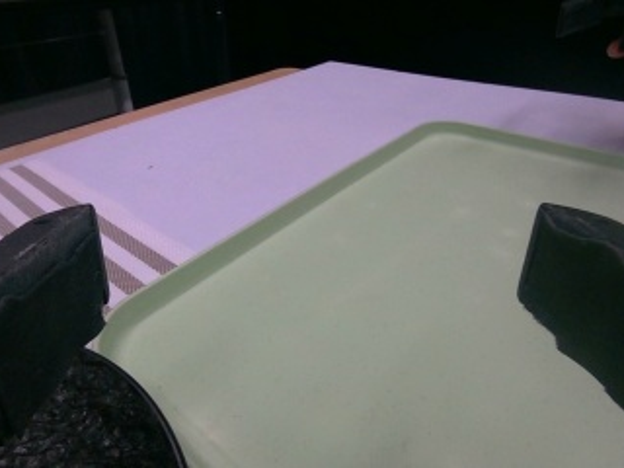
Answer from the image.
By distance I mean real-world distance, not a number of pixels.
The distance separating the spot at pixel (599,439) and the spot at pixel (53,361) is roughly 19 cm.
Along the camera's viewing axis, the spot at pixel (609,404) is 18 cm out.
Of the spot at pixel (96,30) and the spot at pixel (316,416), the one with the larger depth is the spot at pixel (96,30).
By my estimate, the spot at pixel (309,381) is 18 cm from the camera.
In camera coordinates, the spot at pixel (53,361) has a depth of 7 cm.
